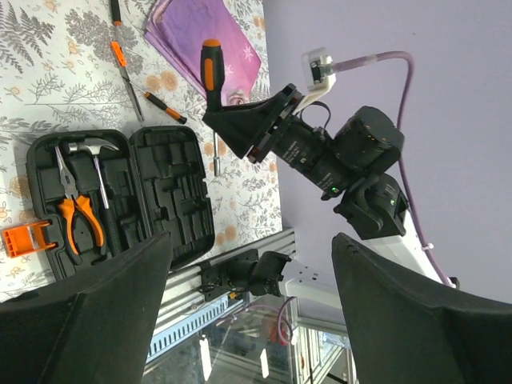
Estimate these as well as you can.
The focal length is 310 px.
width across the handle at (212, 60) (cm):
3
distance camera to the screwdriver at (148, 95) (cm):
55
the handle at (212, 60) span (cm):
8
distance camera to the handle at (212, 60) (cm):
38
the pliers at (75, 202) distance from viewpoint (cm):
43
